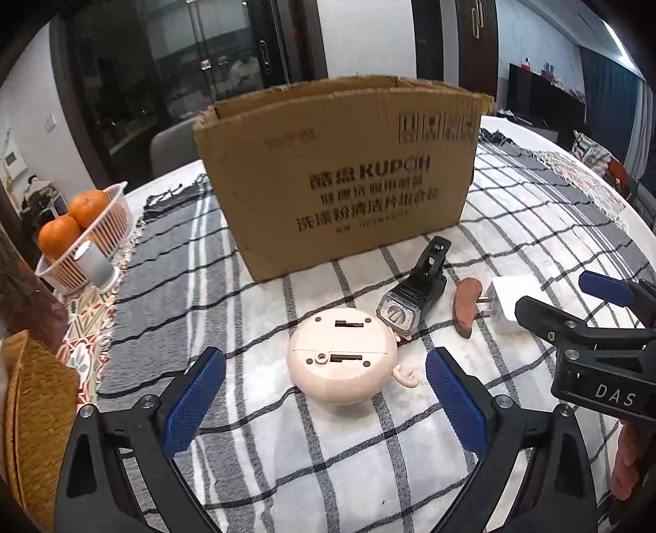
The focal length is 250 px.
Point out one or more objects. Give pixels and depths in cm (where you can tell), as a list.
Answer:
- round cream toy (342, 356): 14.3 cm
- open cardboard box (340, 181): 17.6 cm
- black bike light (414, 297): 15.9 cm
- woven basket (33, 414)
- white plug charger (511, 304): 16.0 cm
- small grey cylinder (96, 263)

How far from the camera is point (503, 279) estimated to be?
0.176 metres

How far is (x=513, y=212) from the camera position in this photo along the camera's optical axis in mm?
265

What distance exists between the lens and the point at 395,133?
157 mm

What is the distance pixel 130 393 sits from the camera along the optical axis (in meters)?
0.165

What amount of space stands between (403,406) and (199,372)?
0.424 ft

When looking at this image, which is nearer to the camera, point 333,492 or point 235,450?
point 333,492

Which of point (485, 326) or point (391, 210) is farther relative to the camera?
point (391, 210)

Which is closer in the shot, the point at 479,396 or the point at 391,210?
the point at 479,396

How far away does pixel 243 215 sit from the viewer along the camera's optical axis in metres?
0.175

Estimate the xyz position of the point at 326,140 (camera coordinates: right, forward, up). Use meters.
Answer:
(0.001, 0.150, 0.092)

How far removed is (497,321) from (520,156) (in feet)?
1.611

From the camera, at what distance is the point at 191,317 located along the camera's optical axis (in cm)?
21.7

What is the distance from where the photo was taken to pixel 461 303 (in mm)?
181

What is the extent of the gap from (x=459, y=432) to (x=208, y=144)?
193 millimetres

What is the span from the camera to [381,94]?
0.132 metres

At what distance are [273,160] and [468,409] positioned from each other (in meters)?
0.169

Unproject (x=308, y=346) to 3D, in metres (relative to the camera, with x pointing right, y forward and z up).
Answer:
(-0.010, 0.151, -0.042)
